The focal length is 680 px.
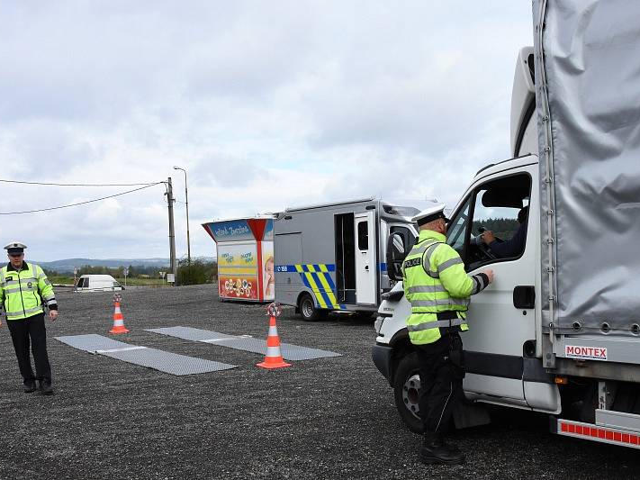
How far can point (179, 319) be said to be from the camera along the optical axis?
17493 mm

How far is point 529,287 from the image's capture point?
15.8 ft

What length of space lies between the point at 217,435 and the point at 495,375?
2587 millimetres

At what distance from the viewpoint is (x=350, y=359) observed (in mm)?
10126

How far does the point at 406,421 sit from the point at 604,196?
2602 mm

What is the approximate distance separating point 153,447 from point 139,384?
2915mm

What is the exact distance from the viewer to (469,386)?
5.40m

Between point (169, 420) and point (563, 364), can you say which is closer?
point (563, 364)

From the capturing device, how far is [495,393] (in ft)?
16.8

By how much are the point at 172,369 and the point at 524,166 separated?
632 cm

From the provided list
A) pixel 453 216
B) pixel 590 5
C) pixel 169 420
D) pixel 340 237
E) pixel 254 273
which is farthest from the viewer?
pixel 254 273

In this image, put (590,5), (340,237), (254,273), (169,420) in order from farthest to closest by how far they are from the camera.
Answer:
(254,273) > (340,237) > (169,420) > (590,5)

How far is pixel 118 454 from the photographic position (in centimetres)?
569

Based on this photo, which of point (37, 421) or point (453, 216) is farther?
point (37, 421)

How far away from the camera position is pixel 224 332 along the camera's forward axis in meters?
14.1

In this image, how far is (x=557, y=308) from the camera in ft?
14.7

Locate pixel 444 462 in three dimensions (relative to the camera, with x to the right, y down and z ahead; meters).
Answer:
(0.92, 1.65, 5.06)

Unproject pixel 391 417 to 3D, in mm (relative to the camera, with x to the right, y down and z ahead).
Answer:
(681, 1697, 6539)

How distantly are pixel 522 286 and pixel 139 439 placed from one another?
11.8 ft

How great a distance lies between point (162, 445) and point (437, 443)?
239cm

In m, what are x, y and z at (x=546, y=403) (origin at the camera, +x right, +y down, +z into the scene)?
(1.57, 1.14, 4.72)

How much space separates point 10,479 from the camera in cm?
512

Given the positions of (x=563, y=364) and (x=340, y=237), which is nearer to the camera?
(x=563, y=364)
